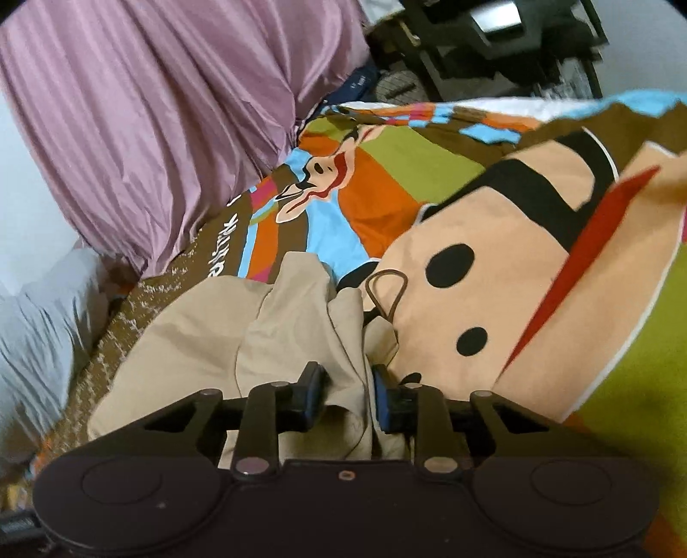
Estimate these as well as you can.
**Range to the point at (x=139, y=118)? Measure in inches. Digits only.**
35.0

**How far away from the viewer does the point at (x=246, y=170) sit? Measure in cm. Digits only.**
119.1

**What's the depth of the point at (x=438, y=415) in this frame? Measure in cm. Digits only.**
7.7

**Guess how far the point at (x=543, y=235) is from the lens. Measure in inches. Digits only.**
5.5

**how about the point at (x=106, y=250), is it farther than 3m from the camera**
No

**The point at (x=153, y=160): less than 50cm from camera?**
No

